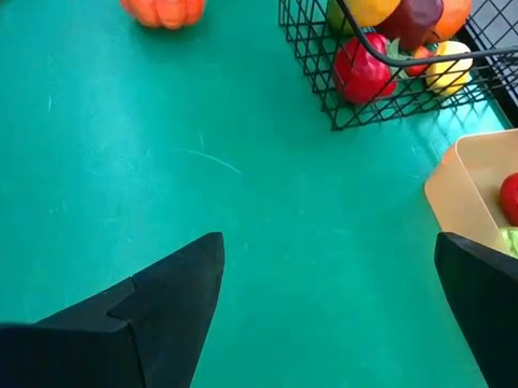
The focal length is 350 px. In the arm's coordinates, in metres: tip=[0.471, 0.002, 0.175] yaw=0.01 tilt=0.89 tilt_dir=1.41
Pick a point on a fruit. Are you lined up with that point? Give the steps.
Fruit: pixel (450, 17)
Spot straight below the gripper: (271, 331)
Gap right in the picture ≈ 0.187 m
Gap up in the picture ≈ 0.340 m
Picture right, in the arm's axes = (cos(yaw), sin(yaw)) = (cos(0.01), sin(0.01)) = (1.000, 0.010)
Picture up, in the arm's axes = (-sin(yaw), cos(yaw)) = (-0.010, 1.000)
Move = gap right * picture right + gap up * picture up = 0.187 * (1.000, 0.010) + 0.340 * (-0.010, 1.000) = (0.184, 0.342) m
New position = tip + move = (0.471, 0.002) + (0.184, 0.342) = (0.655, 0.344) m
Distance to move = sqrt(0.184^2 + 0.342^2) = 0.388 m
Lined up (within 0.02 m)? 0.388 >= 0.02, so no
